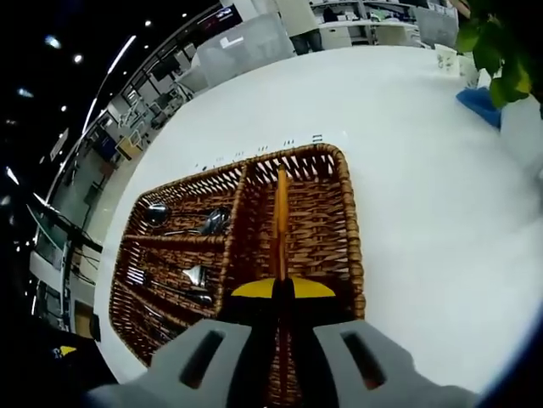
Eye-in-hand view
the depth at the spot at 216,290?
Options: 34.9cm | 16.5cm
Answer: 16.5cm
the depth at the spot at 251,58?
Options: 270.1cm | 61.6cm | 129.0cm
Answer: 61.6cm
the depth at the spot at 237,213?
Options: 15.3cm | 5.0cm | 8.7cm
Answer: 15.3cm
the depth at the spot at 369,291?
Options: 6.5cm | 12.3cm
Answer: 12.3cm
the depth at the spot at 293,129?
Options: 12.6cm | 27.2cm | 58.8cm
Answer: 27.2cm
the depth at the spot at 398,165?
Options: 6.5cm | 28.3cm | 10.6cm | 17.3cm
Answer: 17.3cm
